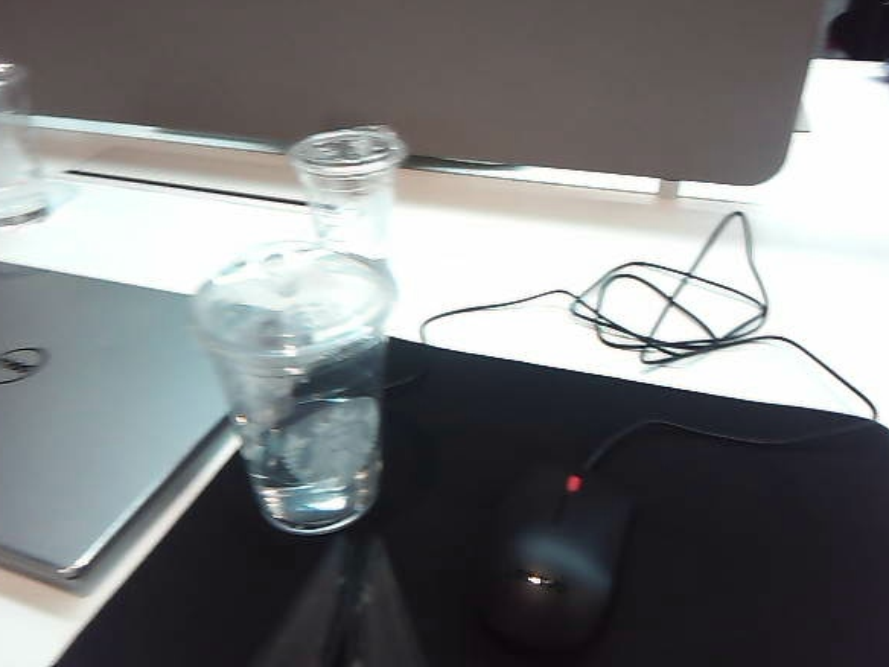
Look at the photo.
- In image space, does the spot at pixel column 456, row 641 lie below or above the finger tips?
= below
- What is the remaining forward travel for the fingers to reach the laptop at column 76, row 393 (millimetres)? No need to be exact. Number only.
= 270
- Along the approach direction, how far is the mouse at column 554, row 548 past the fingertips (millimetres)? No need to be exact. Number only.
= 140
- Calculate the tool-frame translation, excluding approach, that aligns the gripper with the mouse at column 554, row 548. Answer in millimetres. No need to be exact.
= right by 62 / down by 169
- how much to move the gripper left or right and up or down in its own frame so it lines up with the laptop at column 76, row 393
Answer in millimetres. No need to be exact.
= left by 213 / down by 193
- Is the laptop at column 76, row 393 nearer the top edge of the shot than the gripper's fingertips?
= yes
